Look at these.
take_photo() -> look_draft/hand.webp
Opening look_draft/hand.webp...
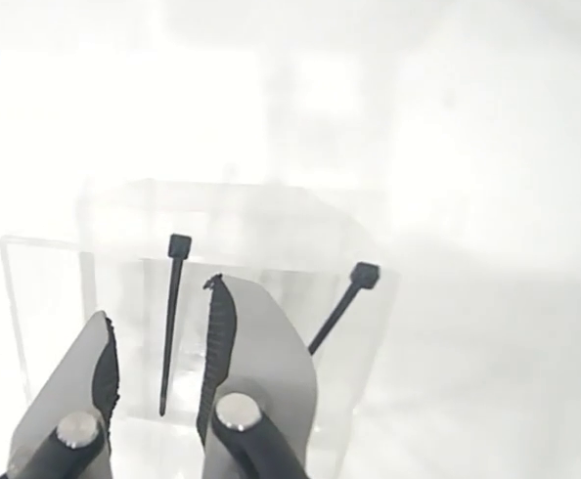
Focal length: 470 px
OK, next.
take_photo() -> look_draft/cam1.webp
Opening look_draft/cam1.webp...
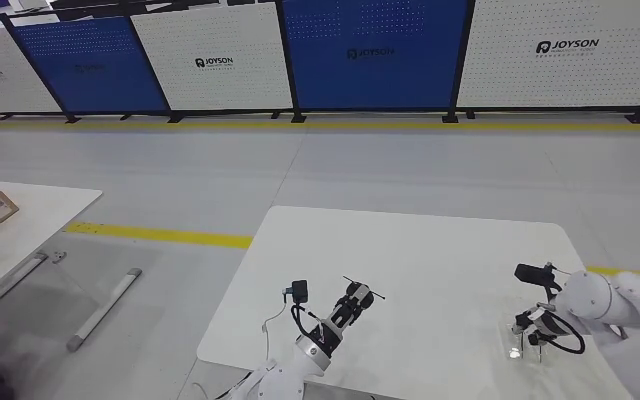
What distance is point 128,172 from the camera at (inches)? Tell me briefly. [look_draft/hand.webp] Roughly 5.2 inches from the viewpoint.
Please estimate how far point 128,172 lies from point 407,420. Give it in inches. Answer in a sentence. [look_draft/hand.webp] It comes to 5.1 inches.
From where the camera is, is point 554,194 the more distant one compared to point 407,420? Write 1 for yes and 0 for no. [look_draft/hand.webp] 0
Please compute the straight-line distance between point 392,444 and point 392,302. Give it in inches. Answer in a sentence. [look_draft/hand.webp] That's roughly 2.3 inches.
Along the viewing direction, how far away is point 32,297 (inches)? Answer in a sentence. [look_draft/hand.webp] I'd estimate 5.6 inches.
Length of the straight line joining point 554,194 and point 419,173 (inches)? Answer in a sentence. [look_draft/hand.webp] My estimate is 1.3 inches.
